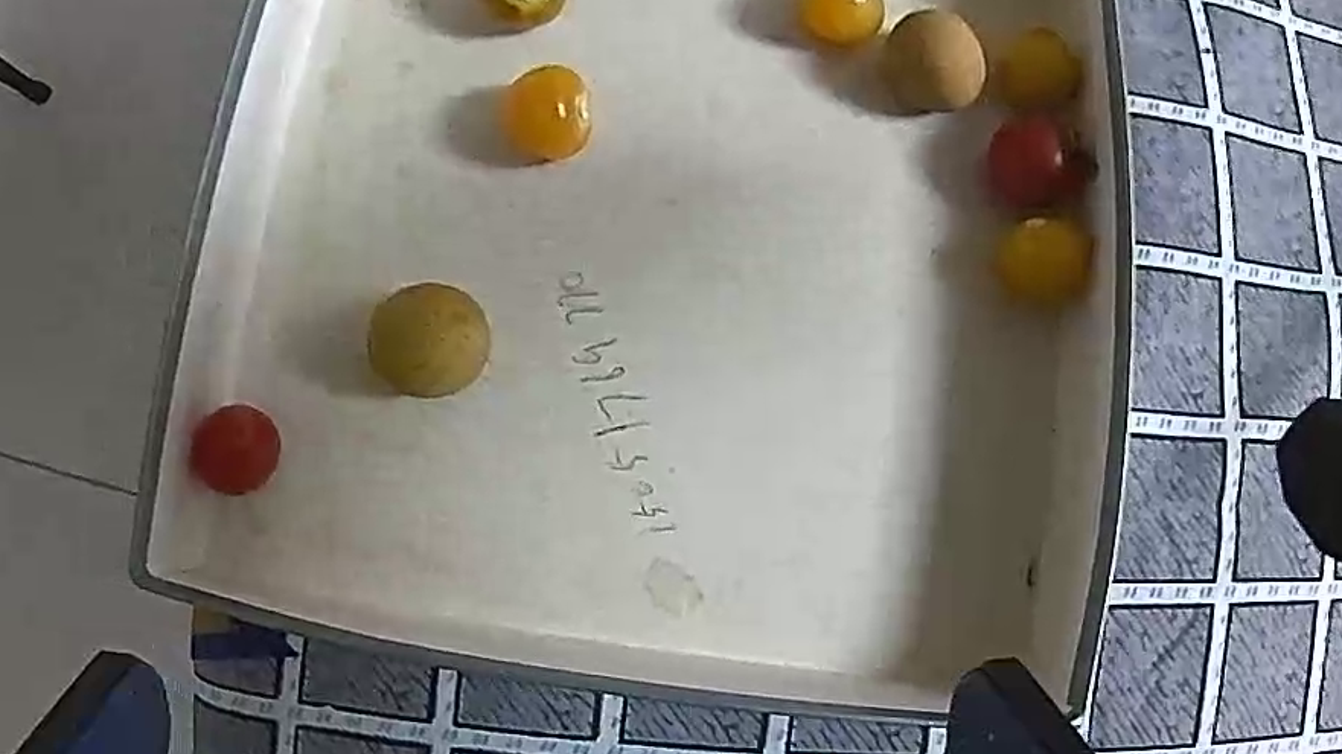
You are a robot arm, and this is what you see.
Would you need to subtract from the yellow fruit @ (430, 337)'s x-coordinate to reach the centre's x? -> No
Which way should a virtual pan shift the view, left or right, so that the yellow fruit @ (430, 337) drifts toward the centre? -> Left
